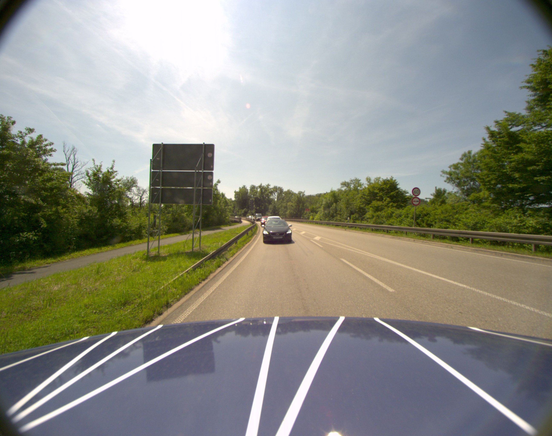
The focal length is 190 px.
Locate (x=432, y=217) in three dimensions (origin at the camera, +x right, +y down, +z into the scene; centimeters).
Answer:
(1133, -21, 1411)

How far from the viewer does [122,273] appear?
20.6ft

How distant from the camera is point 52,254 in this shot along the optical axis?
386 inches

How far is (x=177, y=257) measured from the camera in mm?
7705

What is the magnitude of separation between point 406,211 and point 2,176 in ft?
81.6

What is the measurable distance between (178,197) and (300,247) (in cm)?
661

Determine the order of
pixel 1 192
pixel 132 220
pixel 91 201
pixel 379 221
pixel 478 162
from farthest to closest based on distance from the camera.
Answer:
pixel 379 221
pixel 132 220
pixel 91 201
pixel 478 162
pixel 1 192

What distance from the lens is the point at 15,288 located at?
6.36 metres

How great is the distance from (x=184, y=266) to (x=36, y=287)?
3.95m

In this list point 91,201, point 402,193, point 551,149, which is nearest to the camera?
point 551,149

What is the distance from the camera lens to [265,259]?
785 centimetres

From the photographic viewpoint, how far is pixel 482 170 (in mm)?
11148

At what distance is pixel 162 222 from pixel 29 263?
12147mm

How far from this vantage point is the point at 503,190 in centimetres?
971

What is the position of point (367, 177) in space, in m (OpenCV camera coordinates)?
(14.78, -7.06, 31.69)

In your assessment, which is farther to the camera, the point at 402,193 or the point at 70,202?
the point at 402,193

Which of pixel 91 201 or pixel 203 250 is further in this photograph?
pixel 91 201

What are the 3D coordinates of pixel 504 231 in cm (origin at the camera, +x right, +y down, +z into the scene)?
(1103, 54, 940)

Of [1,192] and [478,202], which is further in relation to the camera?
[478,202]

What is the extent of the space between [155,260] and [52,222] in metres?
7.30

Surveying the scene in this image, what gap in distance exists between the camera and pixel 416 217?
1542cm

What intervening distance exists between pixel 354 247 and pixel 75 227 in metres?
16.0

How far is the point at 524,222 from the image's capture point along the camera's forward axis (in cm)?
821
